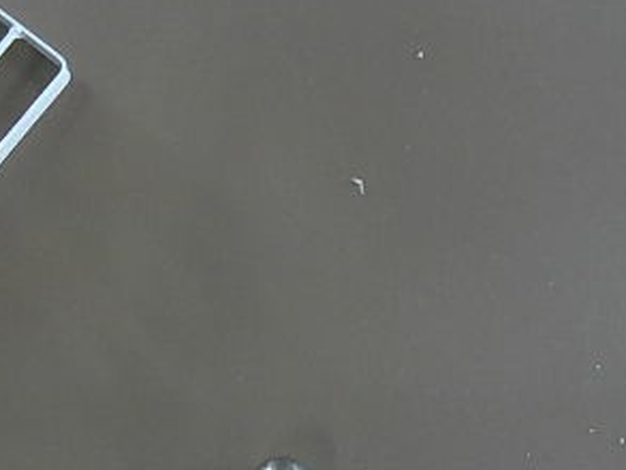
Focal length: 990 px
[request] how far away is the point at [169, 199] from the camera in this shot
[reply] 40.7 centimetres
[request] So is the point at [496, 366] further from the camera than 61 centimetres, would you say?
[reply] no
[request] Estimate how far from the lens the point at [488, 116] is.
[reply] 42.9 centimetres
